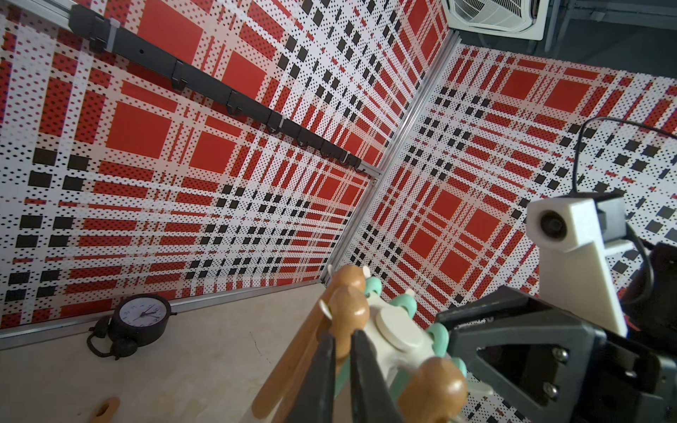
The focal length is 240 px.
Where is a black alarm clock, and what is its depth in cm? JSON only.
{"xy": [137, 325], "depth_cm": 43.1}
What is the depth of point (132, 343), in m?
0.417
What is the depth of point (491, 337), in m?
0.146
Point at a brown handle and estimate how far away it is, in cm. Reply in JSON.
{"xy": [433, 398], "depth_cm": 9.5}
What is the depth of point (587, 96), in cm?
59.2
